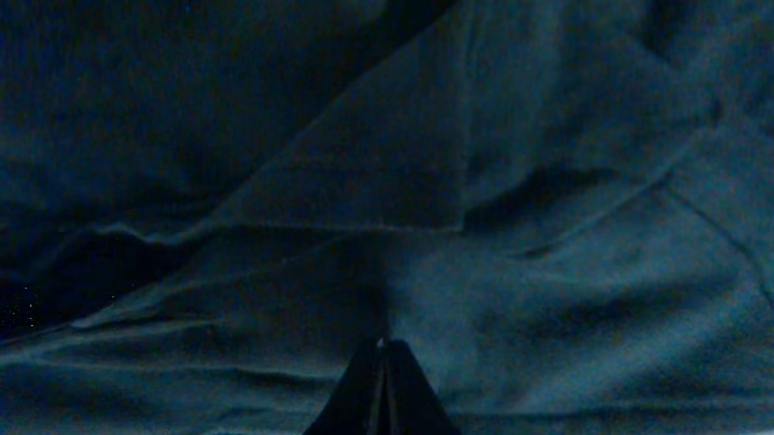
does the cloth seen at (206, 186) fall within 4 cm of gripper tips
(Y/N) N
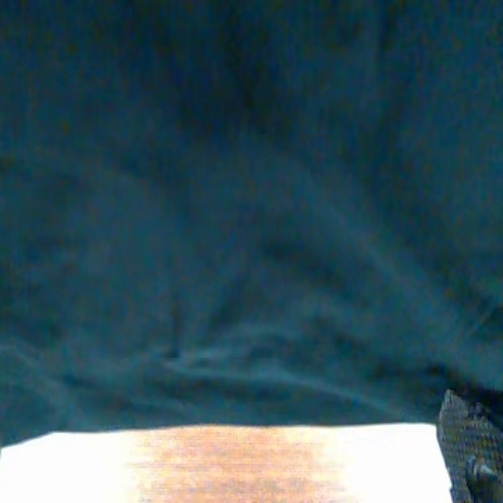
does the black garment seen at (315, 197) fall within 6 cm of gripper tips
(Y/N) N
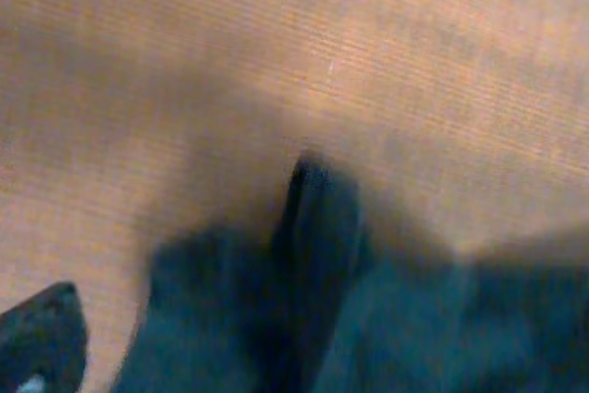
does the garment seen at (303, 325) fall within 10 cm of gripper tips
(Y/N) Y
